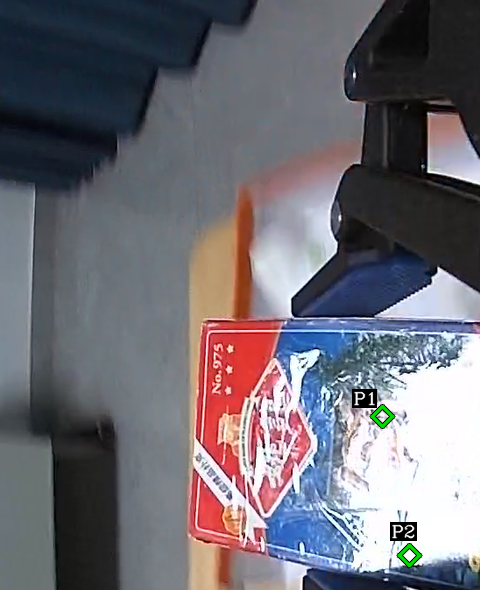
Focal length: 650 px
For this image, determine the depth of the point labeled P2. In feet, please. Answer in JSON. {"answer_ft": 0.4}
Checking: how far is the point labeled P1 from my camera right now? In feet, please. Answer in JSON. {"answer_ft": 0.4}
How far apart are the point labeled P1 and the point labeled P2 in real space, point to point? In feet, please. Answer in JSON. {"answer_ft": 0.1}
